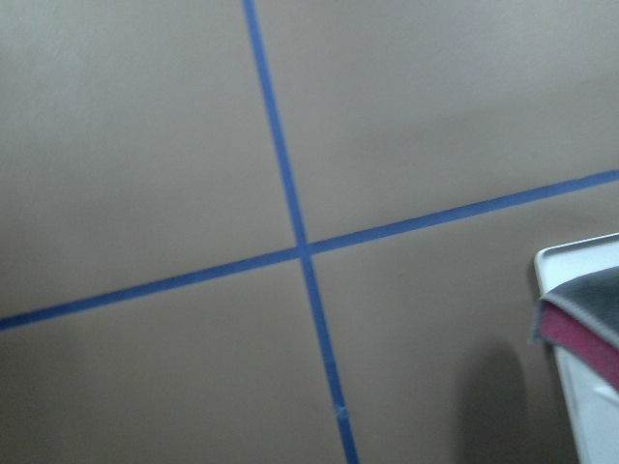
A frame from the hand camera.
Distance of pixel (159, 275) from camera < 20 cm? Return JSON. -> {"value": false}
Estimate the camera's range to pixel (279, 70). Measure in cm. Return JSON. -> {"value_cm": 38.2}
Give me the depth of pixel (410, 56). Measure in cm. Return JSON. -> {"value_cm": 37.9}
How much distance separates the camera from pixel (524, 85) in cm? Return JSON. -> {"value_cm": 37.4}
Pixel (127, 330) is how far from the camera in cm? Return JSON. -> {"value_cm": 37.3}
How far away from the viewer does pixel (547, 61) sit in cm? Return JSON. -> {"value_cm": 37.5}
Quick one: depth of pixel (162, 40) in cm? Return JSON. -> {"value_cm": 38.7}
